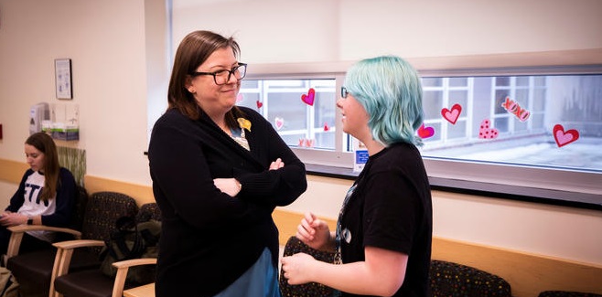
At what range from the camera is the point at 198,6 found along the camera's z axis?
12.2 feet

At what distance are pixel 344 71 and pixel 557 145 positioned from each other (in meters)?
1.16

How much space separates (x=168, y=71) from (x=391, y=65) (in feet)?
9.58

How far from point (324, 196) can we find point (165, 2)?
1987mm

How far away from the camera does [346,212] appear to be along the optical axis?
1.39m

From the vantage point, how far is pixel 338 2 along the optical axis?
116 inches

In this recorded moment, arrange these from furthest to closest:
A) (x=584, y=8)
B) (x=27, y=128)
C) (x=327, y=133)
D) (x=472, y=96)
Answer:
(x=27, y=128)
(x=327, y=133)
(x=472, y=96)
(x=584, y=8)

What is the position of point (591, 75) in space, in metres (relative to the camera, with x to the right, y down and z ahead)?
(1.23, -0.31, 2.23)

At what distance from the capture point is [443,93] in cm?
265

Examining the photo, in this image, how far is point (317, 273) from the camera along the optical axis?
130cm

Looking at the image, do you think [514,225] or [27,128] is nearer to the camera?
[514,225]

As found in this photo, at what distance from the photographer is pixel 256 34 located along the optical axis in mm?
3397

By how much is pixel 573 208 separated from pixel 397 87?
1210 millimetres

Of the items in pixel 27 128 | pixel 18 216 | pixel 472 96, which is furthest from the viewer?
pixel 27 128

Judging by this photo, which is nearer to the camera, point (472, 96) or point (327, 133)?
point (472, 96)

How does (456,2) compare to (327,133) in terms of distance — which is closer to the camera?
(456,2)

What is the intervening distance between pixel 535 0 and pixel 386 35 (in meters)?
0.74

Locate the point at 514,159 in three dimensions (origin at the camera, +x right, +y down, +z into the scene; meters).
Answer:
(0.98, 0.05, 2.44)

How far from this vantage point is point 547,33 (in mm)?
2269

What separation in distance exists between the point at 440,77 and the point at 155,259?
6.32 ft

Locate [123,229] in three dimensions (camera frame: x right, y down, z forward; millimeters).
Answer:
(-1092, 502, 3289)

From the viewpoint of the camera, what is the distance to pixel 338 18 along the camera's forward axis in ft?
9.72

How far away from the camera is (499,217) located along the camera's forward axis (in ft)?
7.48
